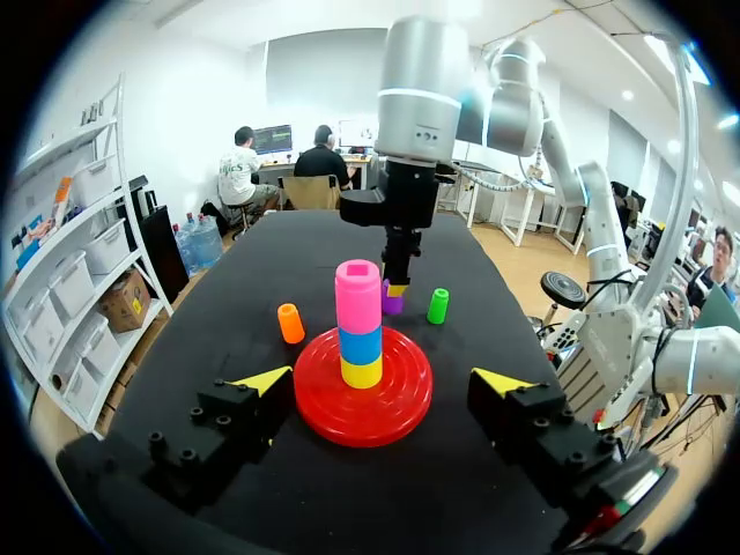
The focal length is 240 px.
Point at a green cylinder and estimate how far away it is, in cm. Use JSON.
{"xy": [441, 297], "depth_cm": 35.0}
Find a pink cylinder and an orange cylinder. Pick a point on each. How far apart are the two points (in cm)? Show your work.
Pink cylinder: at (359, 276), depth ≈ 18.7 cm
Orange cylinder: at (291, 326), depth ≈ 31.6 cm
Difference in the image plane ≈ 12.4 cm
Depth difference = 31.6 - 18.7 = 12.9 cm
Distance = sqrt(difference in the image plane^2 + depth difference^2) = sqrt(12.4^2 + 12.9^2) = 17.9 cm
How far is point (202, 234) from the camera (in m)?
1.550
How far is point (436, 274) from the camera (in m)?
0.500
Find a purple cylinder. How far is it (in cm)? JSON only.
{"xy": [391, 305], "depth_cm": 38.3}
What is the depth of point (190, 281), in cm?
156.4
